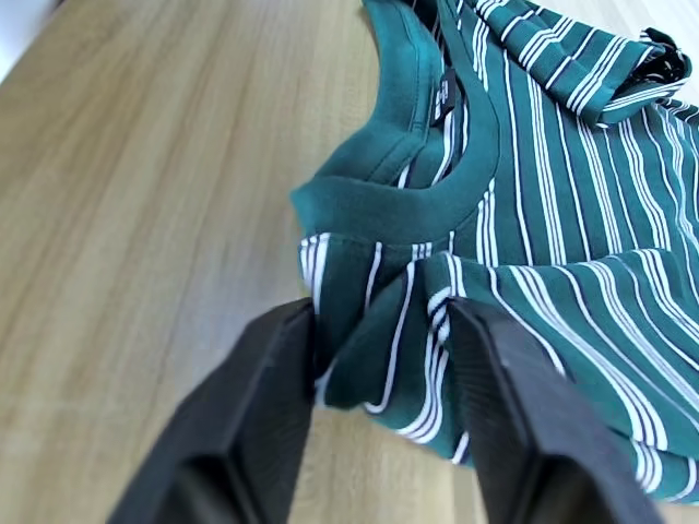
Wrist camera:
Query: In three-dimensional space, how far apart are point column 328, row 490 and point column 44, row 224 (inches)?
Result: about 4.4 in
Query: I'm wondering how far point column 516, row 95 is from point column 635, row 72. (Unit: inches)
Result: about 3.5 in
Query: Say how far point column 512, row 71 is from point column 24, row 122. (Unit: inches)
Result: about 9.5 in
